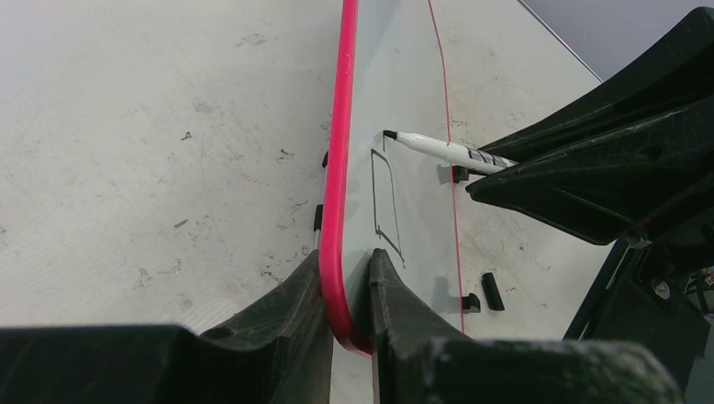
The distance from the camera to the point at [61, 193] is 12.9in.
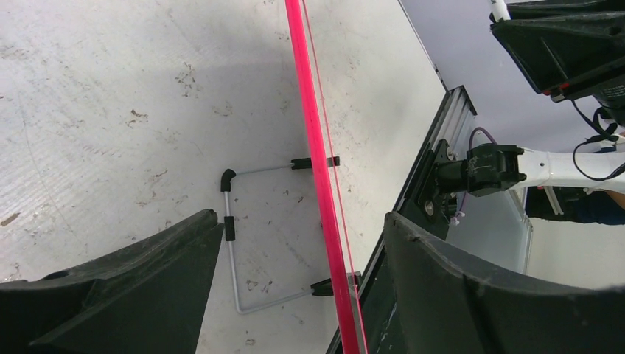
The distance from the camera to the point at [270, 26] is 16.7in.
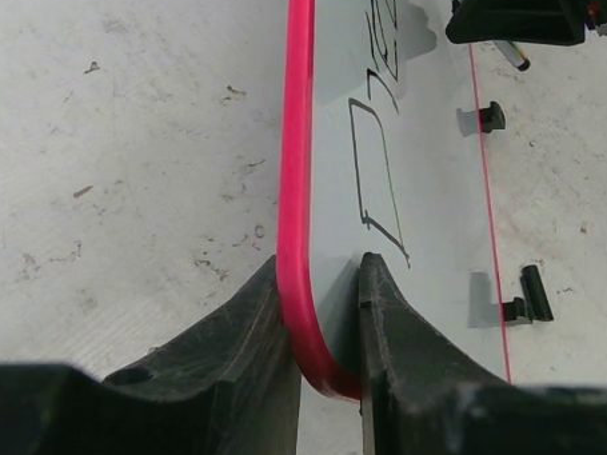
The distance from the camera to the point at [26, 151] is 14.4in.
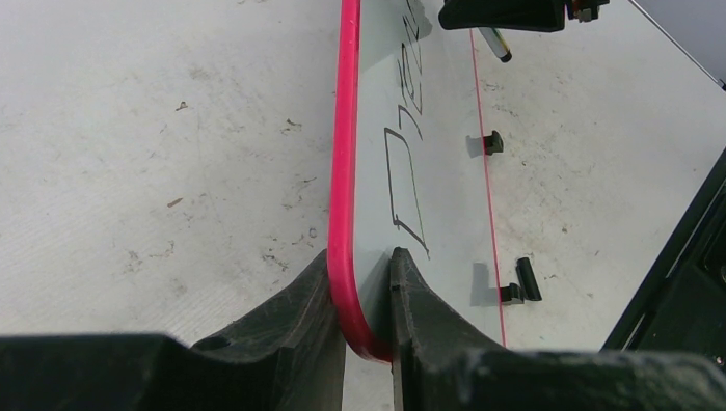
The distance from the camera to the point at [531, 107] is 20.4in.
